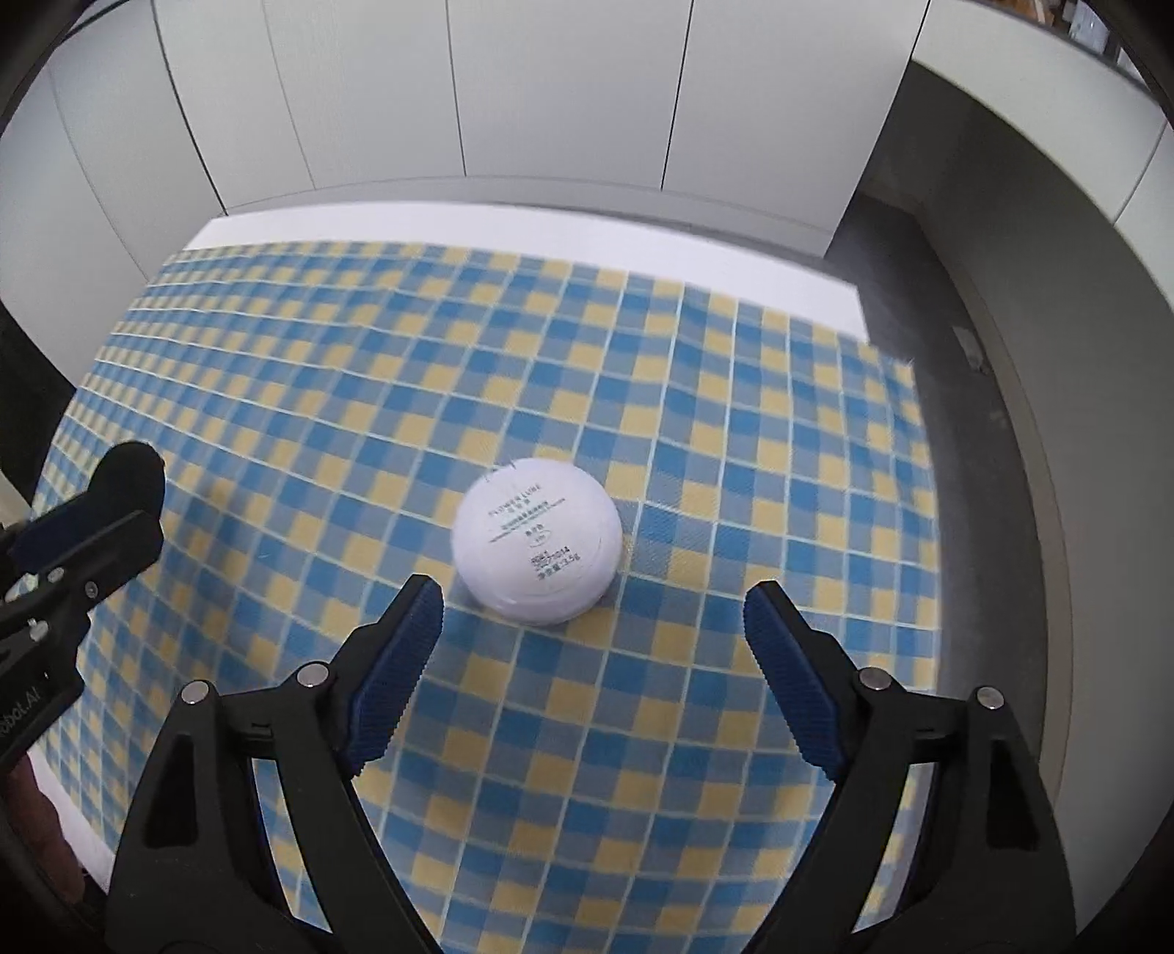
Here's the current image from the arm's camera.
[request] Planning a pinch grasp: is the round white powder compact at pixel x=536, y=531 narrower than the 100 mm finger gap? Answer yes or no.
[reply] Yes.
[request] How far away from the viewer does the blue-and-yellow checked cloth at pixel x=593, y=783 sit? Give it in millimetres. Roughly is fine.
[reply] Roughly 121 mm.
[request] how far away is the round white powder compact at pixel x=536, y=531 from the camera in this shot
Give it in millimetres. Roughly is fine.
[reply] Roughly 137 mm.
